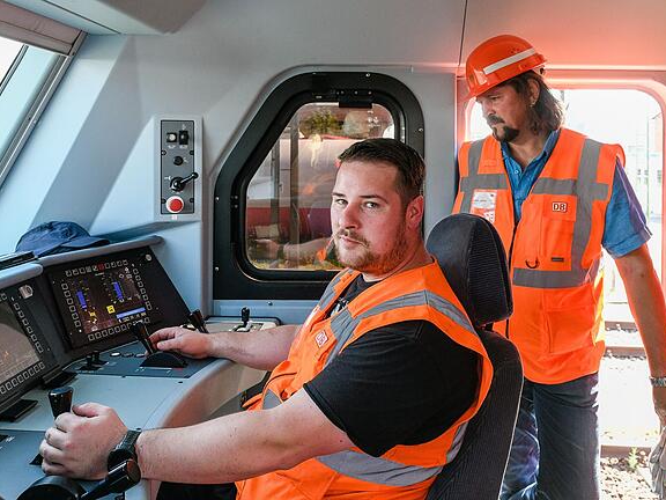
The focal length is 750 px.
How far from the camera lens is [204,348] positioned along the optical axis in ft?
7.67

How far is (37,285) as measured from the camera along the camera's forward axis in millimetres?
2292

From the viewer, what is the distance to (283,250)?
3.24m

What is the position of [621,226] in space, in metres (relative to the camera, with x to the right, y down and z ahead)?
(0.88, -0.07, 2.33)

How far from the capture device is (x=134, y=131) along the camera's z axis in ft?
9.90

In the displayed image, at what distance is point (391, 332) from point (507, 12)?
6.23 feet

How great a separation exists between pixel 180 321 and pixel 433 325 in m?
1.72

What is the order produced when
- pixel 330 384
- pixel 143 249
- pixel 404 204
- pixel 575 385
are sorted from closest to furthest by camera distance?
pixel 330 384 → pixel 404 204 → pixel 575 385 → pixel 143 249

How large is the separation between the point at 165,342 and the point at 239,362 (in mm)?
245

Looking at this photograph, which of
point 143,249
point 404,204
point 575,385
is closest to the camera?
point 404,204

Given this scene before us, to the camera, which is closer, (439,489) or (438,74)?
(439,489)

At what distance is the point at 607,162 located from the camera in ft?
7.76

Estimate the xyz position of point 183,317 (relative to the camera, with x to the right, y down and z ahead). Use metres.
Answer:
(-0.60, 0.27, 2.97)

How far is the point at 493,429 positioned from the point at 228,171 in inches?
76.0

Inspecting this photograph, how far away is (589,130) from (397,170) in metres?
1.83

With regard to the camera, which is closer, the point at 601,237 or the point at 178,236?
the point at 601,237

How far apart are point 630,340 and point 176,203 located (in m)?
2.57

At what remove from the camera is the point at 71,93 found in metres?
2.92

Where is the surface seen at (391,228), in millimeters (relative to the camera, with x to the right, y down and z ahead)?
(126, -46, 1631)

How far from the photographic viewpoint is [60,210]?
3.00 m

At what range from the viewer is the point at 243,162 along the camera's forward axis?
3.11m

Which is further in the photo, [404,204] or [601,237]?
[601,237]

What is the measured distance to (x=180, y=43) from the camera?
2.98 metres
